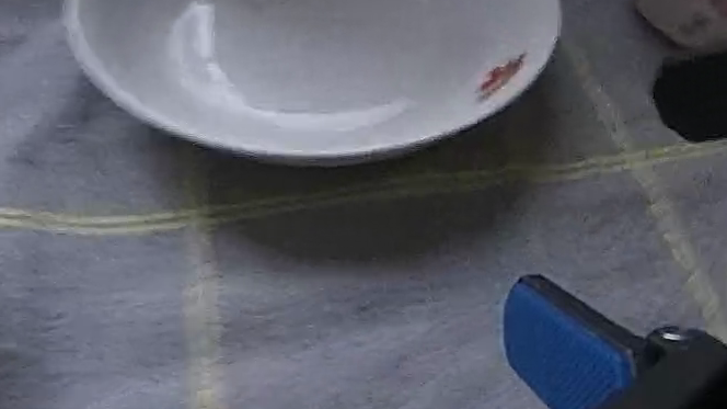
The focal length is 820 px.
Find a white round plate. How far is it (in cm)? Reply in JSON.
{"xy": [307, 12], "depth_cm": 31.5}
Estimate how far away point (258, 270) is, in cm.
23.0
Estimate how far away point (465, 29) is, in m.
0.294
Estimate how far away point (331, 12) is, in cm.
31.4
